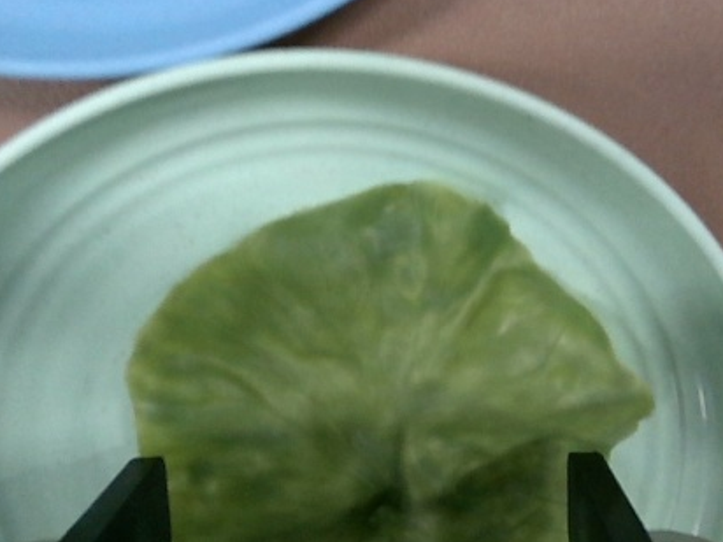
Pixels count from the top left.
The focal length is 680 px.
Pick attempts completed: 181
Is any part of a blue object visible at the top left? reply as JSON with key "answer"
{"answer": "yes"}

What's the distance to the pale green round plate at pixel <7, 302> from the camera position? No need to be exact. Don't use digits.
fifteen centimetres

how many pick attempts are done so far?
181 pick attempts

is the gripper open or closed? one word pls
Open

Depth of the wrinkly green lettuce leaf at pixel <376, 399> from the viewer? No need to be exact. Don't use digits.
fifteen centimetres

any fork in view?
No, there's no fork in view.

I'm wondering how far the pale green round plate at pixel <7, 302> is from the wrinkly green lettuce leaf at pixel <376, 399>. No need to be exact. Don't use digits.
eight centimetres

